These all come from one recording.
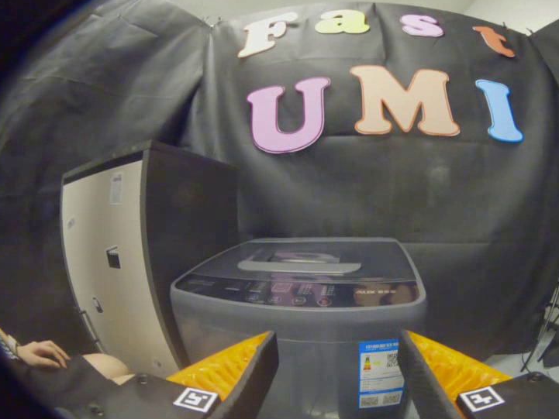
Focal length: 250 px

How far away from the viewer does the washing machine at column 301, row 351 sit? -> 23.8cm
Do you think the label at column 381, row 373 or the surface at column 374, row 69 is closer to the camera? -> the label at column 381, row 373
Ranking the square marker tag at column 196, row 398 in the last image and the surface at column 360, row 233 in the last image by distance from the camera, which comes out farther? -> the surface at column 360, row 233 in the last image
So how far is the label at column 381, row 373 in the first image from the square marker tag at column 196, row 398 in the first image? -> 24.7cm
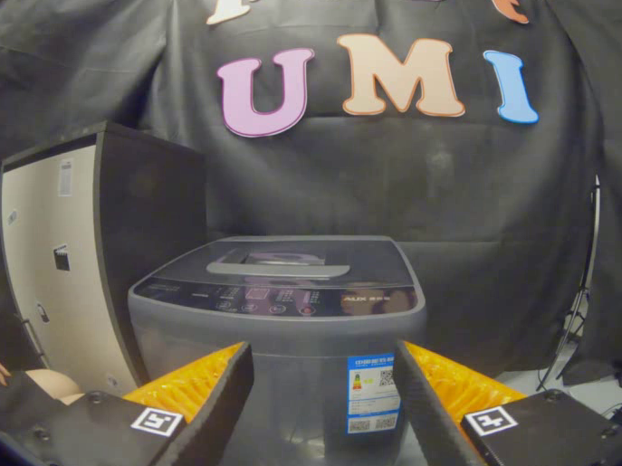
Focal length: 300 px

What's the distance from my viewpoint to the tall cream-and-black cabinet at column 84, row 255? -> 30.8cm
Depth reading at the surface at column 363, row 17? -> 66.3cm
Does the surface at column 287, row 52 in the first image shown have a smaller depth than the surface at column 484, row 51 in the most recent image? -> nope
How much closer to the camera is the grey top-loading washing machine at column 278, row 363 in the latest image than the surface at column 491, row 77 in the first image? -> 29.8cm
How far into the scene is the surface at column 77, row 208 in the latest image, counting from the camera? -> 29.8cm
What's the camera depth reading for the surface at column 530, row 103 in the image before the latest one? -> 49.8cm
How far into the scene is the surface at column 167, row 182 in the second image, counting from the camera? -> 45.5cm
